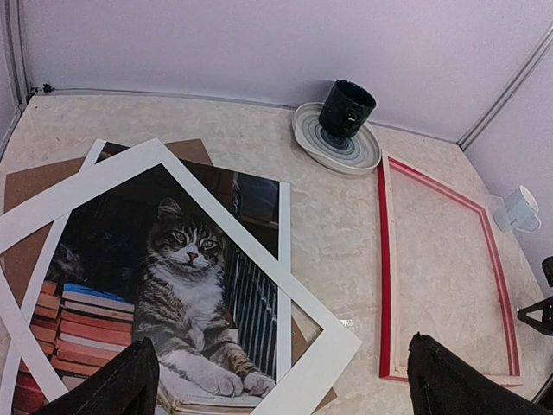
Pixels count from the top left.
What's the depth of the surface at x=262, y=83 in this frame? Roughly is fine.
Estimated at 57 cm.

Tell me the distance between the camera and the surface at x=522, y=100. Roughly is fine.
It's 68 cm away.

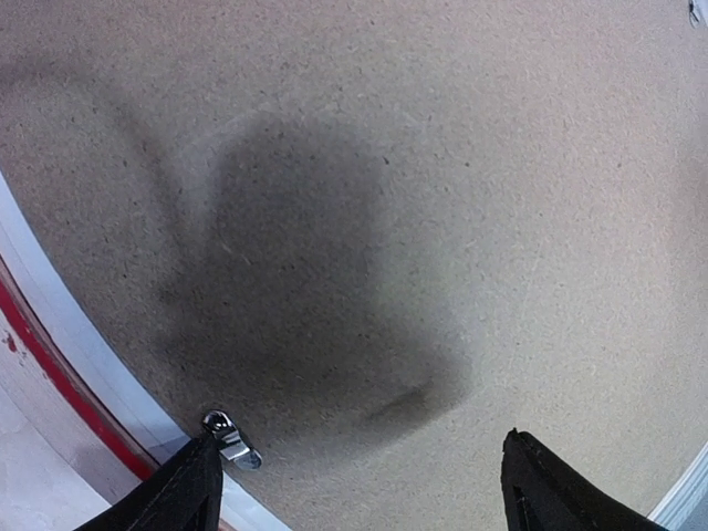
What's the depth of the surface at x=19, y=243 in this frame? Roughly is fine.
Estimated at 7 cm.

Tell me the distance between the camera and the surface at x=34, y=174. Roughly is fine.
It's 7 cm away.

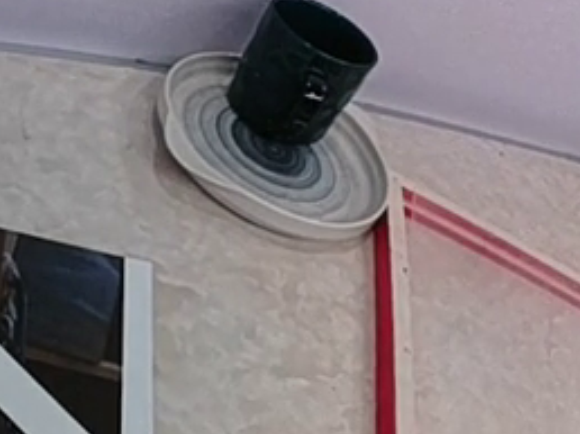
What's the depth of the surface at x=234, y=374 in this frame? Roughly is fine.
Estimated at 43 cm.

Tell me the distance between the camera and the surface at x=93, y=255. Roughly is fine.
It's 43 cm away.

